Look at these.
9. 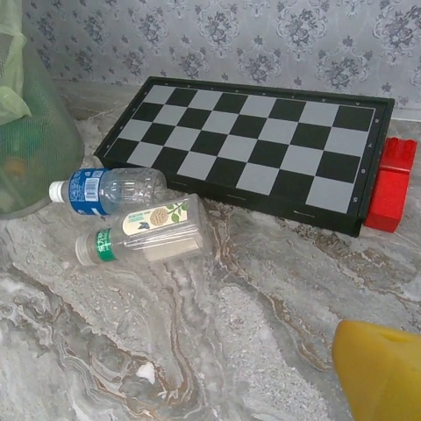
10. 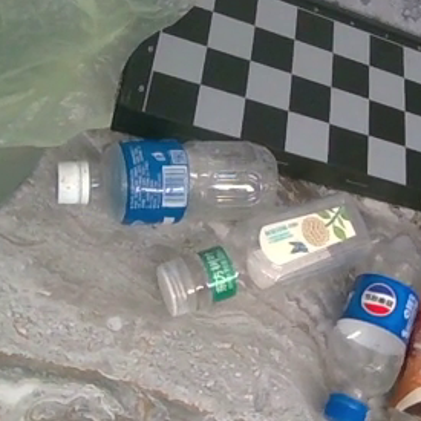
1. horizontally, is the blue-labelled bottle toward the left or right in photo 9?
left
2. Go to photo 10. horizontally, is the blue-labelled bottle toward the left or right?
right
